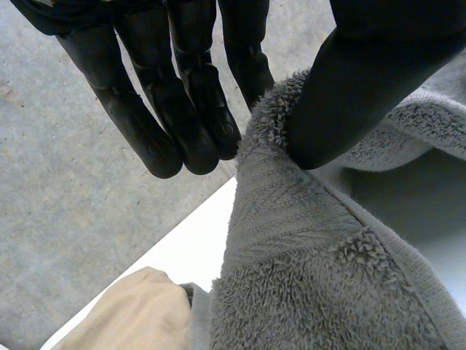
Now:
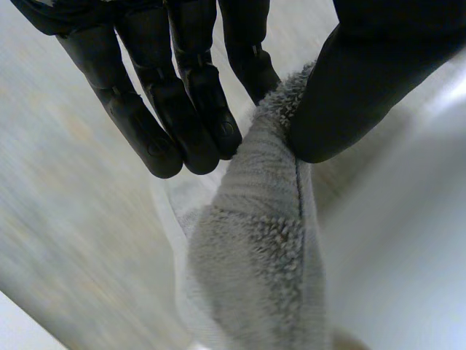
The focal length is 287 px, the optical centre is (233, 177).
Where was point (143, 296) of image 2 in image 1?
[37, 262]
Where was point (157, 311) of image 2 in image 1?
[52, 276]
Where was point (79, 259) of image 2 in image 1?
out of view
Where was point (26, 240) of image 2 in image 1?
out of view
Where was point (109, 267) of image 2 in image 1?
[0, 235]
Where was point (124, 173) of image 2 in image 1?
[19, 146]
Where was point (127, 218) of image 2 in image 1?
[21, 189]
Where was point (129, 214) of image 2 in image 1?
[25, 186]
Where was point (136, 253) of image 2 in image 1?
[31, 223]
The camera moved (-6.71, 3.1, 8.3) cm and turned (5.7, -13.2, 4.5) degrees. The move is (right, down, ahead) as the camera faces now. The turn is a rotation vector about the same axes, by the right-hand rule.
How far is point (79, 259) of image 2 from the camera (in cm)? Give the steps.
Match in image 1: out of view, so can't triangulate
Depth ≈ 50.1 cm
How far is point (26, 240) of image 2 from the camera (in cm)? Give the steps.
Match in image 1: out of view, so can't triangulate
Depth ≈ 48.7 cm
